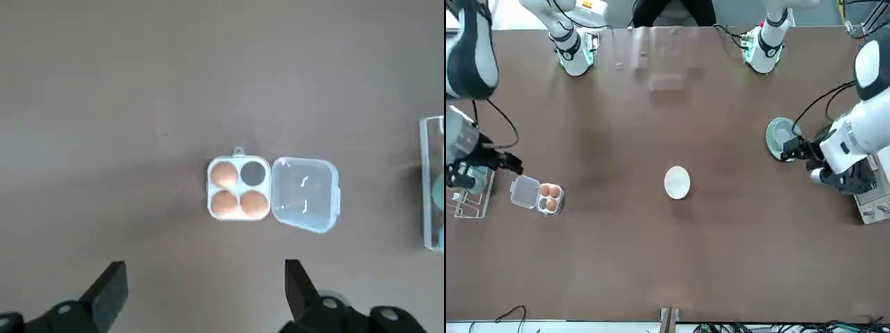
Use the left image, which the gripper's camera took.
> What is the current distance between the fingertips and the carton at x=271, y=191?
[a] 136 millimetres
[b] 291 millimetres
b
